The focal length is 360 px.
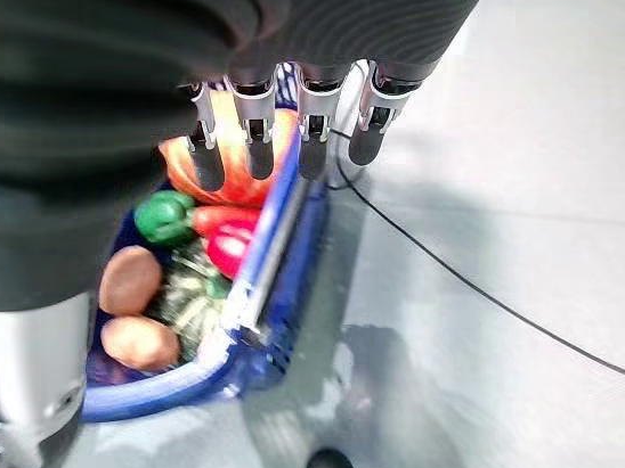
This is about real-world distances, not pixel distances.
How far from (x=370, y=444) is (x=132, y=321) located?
15.06 inches

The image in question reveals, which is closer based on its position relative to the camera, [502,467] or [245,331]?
[245,331]

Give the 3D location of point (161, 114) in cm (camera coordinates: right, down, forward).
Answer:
(-2.6, -2.1, 6.1)

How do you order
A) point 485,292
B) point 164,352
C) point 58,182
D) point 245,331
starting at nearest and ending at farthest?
1. point 58,182
2. point 245,331
3. point 164,352
4. point 485,292

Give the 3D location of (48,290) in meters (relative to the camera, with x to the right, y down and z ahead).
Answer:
(-0.049, 0.011, 0.063)

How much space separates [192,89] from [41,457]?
118mm

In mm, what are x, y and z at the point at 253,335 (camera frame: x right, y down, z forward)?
(-40, 70, 242)

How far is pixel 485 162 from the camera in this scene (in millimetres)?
767

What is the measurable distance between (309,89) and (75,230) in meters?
0.10

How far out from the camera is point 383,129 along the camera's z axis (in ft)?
0.52

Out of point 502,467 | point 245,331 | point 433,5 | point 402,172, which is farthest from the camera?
point 402,172

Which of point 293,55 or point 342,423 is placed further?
point 342,423

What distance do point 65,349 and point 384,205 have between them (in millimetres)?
696

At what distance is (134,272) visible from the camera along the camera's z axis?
45.6 centimetres

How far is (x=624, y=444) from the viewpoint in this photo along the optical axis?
500 mm

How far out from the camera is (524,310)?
602mm

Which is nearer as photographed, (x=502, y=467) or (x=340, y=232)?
(x=502, y=467)

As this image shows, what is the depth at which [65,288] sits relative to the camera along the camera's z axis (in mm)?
66

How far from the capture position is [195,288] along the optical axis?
480mm

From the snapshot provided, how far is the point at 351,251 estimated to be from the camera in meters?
0.69

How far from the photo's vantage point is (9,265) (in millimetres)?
55

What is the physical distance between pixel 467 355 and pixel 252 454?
0.37 meters
